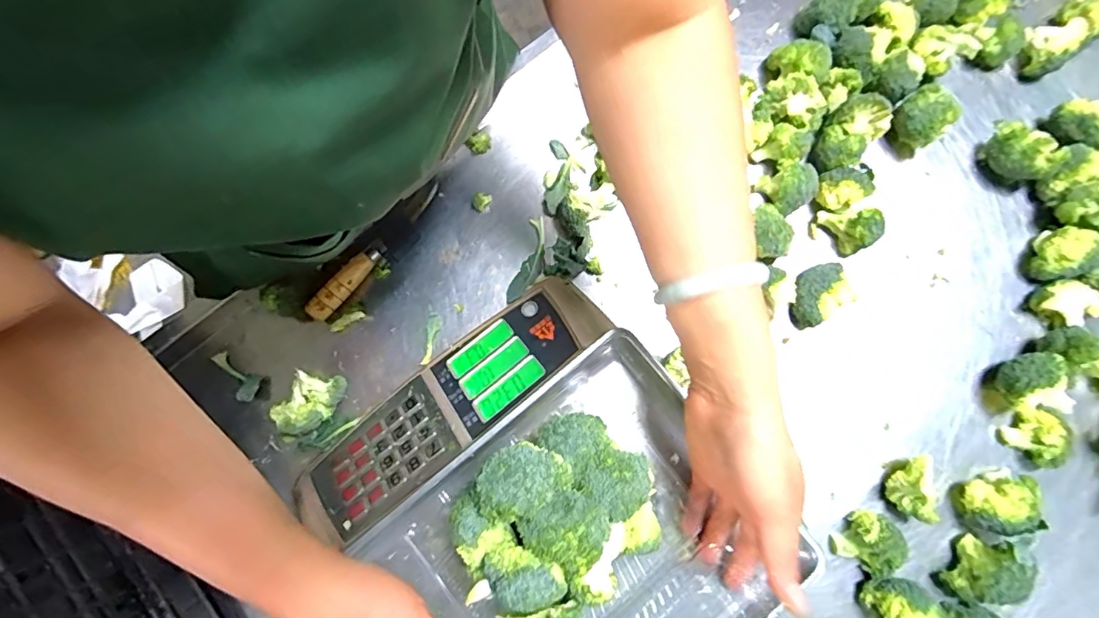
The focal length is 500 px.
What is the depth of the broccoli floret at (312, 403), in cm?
51.7
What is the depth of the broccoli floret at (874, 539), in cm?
47.3
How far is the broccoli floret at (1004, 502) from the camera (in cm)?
47.0
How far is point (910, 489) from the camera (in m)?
0.47
